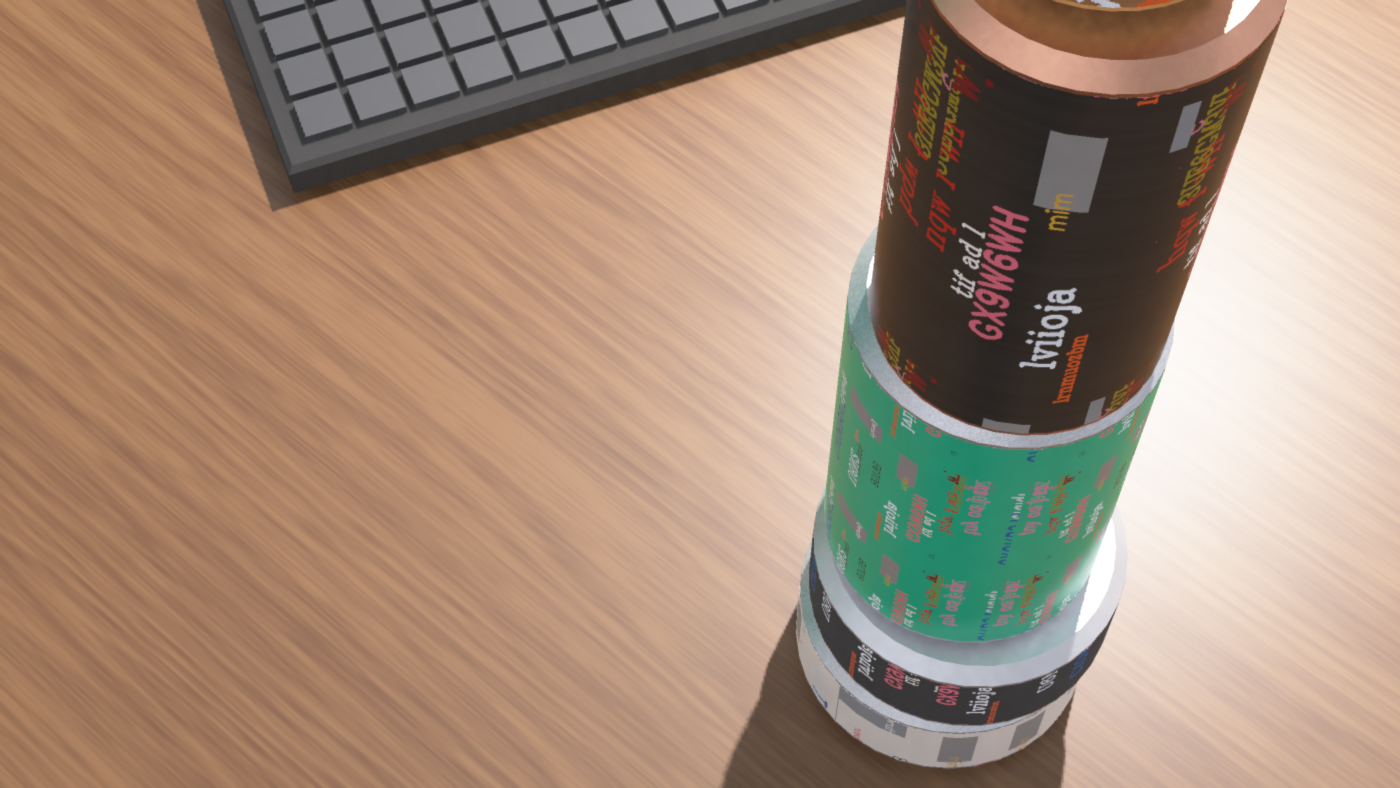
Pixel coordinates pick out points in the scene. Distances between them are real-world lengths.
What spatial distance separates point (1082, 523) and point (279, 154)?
0.338m

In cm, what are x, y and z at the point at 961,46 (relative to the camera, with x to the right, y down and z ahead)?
(4.5, -6.0, 36.0)

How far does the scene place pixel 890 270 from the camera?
43.4 cm

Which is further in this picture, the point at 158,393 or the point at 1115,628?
the point at 158,393

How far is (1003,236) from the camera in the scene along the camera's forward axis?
391mm

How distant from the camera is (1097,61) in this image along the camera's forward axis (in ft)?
1.148

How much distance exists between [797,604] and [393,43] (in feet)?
0.807

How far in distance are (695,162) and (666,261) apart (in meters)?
0.042

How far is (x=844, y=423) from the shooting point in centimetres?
50.2

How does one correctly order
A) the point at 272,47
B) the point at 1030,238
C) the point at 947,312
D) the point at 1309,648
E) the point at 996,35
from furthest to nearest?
the point at 272,47 → the point at 1309,648 → the point at 947,312 → the point at 1030,238 → the point at 996,35

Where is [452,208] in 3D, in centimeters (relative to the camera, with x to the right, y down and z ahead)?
(-8.3, -6.3, 70.7)

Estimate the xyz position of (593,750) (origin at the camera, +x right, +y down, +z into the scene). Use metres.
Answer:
(-0.031, 0.103, 0.607)

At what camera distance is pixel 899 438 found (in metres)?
0.473

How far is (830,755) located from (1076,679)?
0.078 meters

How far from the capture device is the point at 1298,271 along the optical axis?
0.694 m

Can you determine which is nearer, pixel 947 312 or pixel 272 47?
pixel 947 312

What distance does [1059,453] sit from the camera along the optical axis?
0.460 meters

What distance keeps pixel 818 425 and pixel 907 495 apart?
17.4cm

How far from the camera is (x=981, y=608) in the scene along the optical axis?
526mm

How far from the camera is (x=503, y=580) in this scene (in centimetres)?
63.5

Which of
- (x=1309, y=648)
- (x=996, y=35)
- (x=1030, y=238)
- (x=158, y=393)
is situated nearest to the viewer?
(x=996, y=35)

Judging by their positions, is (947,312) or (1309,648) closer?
(947,312)

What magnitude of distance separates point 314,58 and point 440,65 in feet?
0.143
